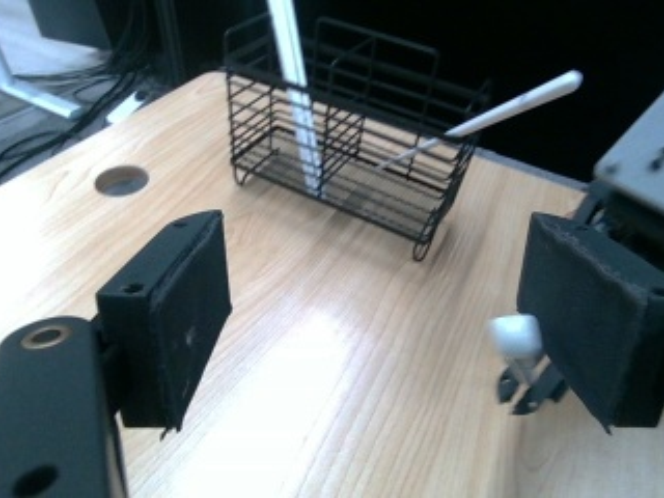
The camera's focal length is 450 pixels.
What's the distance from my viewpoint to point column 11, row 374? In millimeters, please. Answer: 62
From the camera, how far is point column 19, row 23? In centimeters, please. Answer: 217
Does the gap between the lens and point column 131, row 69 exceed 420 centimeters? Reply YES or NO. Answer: NO.
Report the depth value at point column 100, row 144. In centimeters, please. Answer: 49
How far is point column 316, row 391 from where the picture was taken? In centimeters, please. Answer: 30
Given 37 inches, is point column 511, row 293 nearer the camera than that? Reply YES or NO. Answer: YES.
